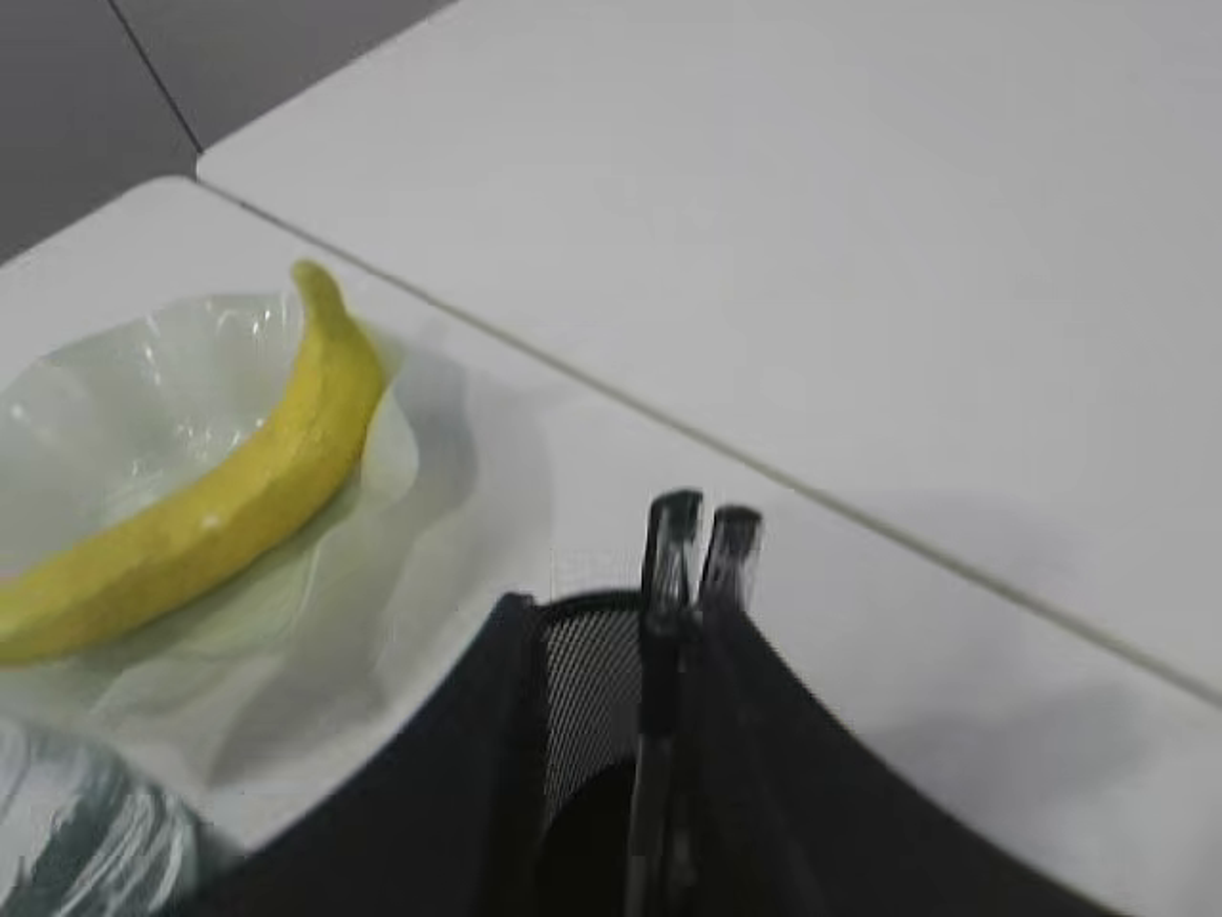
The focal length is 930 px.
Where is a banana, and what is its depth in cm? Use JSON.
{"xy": [128, 574], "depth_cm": 35.5}
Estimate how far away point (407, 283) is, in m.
0.527
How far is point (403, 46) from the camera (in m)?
0.762
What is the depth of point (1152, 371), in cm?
38.0
